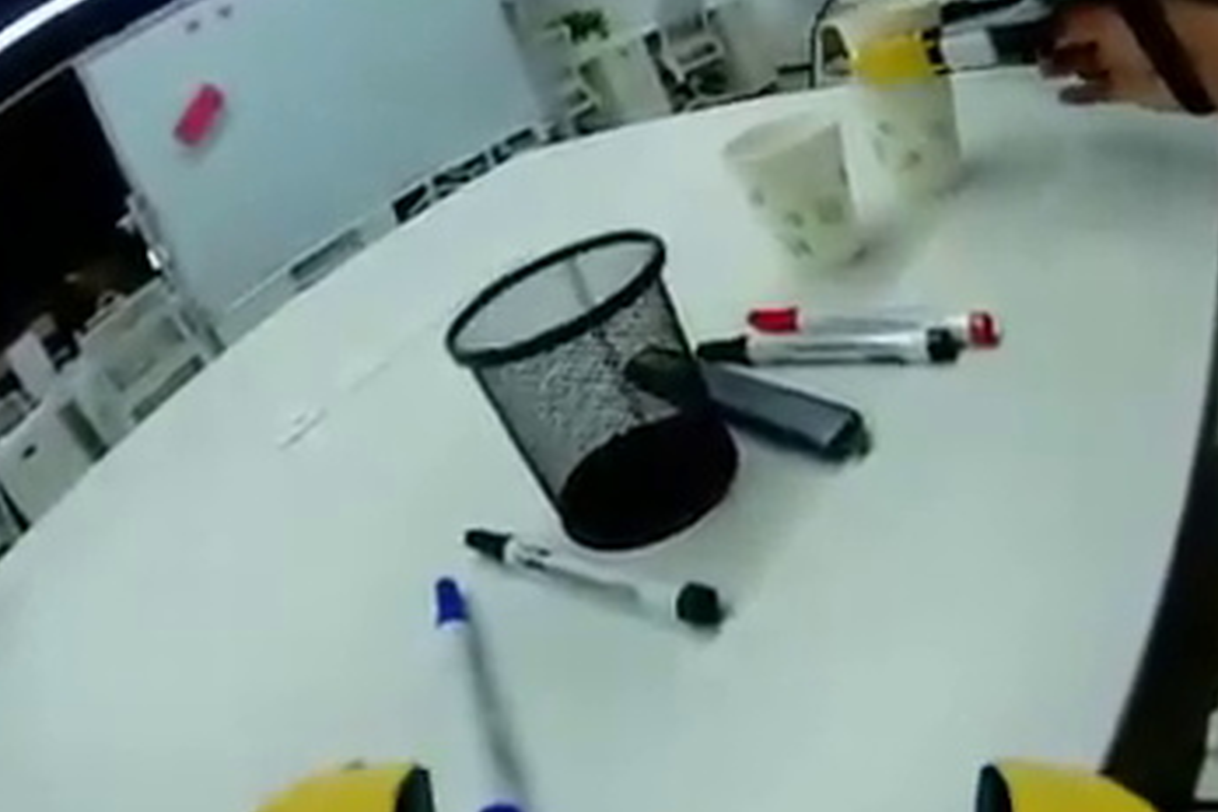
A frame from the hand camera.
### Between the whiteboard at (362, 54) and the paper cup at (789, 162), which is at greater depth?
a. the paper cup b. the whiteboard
b

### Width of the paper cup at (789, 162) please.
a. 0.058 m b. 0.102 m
a

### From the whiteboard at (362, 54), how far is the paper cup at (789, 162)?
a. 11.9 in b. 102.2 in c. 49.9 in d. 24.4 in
c

